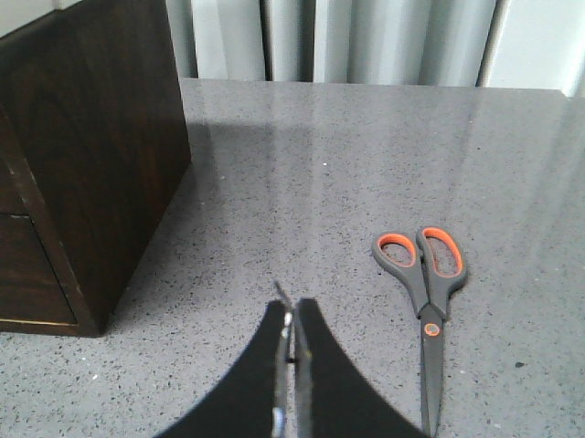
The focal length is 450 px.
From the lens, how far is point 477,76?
0.698 m

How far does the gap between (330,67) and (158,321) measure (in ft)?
1.592

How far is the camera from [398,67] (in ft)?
2.254

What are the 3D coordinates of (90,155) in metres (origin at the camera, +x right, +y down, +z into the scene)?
(-0.135, -0.035, 0.296)

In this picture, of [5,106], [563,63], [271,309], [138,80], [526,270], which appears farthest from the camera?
[563,63]

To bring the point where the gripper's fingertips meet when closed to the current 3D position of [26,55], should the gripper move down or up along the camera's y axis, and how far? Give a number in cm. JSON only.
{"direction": "up", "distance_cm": 11.1}

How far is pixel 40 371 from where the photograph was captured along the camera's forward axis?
0.307 m

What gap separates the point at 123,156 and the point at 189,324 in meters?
0.137

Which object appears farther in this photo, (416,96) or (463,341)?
(416,96)

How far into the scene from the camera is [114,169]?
32.9cm

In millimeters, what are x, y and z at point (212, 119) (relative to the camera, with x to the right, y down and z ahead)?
(-113, -121, 604)

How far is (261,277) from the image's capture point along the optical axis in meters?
0.377

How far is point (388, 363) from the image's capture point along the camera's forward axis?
1.030ft

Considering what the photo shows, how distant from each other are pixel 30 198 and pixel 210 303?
15.5 cm

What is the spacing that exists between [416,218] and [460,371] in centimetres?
16.6

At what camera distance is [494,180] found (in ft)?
1.604

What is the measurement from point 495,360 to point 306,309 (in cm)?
26.2

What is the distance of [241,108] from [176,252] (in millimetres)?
295

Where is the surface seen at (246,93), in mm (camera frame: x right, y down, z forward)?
(-74, -174, 670)

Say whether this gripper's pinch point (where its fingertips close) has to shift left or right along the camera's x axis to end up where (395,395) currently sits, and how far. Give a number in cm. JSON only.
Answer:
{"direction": "right", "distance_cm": 6.4}

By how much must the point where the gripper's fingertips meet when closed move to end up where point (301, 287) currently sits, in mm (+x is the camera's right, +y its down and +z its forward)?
(3, 33, 251)

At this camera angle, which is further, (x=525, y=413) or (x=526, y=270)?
(x=526, y=270)

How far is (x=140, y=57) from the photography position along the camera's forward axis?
0.359 metres

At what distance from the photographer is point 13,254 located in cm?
27.7

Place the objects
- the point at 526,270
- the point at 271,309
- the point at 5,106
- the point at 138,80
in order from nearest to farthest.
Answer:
1. the point at 271,309
2. the point at 5,106
3. the point at 138,80
4. the point at 526,270

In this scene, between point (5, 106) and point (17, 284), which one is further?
point (17, 284)

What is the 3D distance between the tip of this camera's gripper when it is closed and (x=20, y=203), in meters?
0.208
